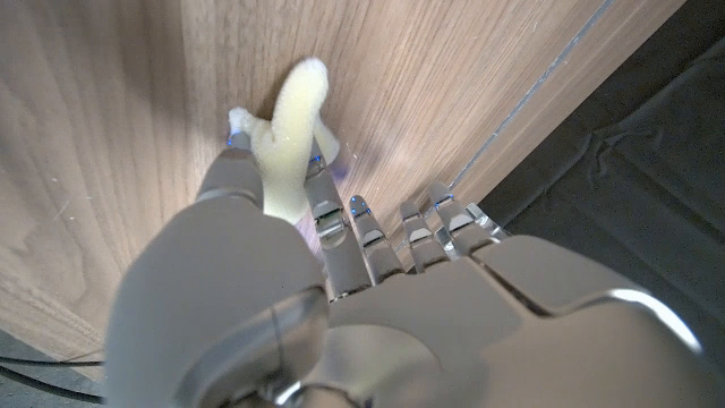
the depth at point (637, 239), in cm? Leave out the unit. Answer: 43.1
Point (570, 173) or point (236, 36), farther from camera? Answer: point (570, 173)
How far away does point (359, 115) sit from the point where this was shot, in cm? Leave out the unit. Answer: 16.7
